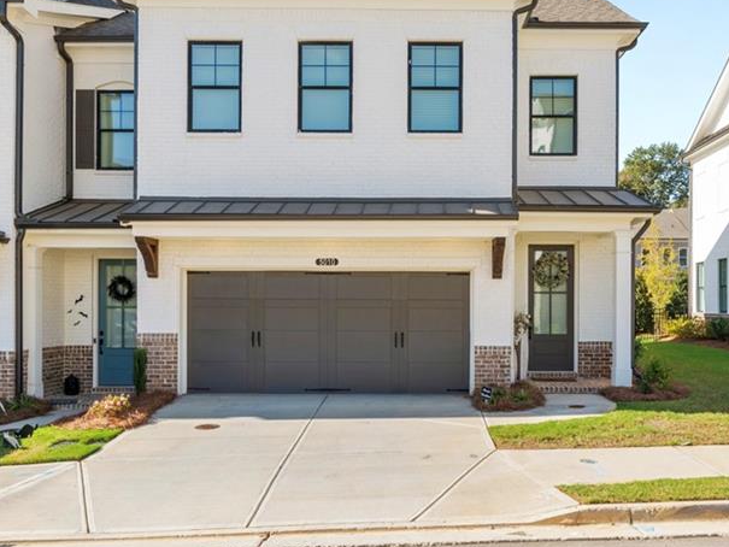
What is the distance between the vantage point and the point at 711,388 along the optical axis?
14529 millimetres

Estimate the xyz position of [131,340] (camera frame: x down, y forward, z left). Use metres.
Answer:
(1.24, 15.68, 4.38)

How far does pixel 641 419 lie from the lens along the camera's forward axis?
37.0 feet

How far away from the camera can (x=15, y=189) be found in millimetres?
14172

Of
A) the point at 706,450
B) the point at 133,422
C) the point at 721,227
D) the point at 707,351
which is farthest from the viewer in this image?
the point at 721,227

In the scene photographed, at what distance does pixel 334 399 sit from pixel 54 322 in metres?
5.48

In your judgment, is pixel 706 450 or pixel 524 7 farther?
pixel 524 7

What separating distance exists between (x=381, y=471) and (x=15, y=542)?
149 inches

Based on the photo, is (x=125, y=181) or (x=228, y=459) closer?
(x=228, y=459)

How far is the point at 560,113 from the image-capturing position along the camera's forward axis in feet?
51.0

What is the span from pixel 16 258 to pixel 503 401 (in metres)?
8.55

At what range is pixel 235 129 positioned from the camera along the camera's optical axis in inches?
555

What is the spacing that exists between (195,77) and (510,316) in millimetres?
6782

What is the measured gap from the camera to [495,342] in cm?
1384

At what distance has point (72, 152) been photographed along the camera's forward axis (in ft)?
51.3

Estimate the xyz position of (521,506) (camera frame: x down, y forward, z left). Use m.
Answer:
(2.20, 7.88, -1.49)

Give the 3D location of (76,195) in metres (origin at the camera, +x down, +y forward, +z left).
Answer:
(-1.49, 15.69, 5.48)

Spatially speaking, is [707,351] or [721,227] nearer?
[707,351]

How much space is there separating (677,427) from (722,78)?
20.9 m

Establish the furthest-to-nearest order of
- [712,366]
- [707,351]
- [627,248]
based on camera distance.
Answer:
[707,351] > [712,366] > [627,248]

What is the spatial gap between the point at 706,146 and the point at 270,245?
21.6 metres

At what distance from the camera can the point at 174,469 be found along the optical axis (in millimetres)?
9745

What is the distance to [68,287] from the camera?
15.6m
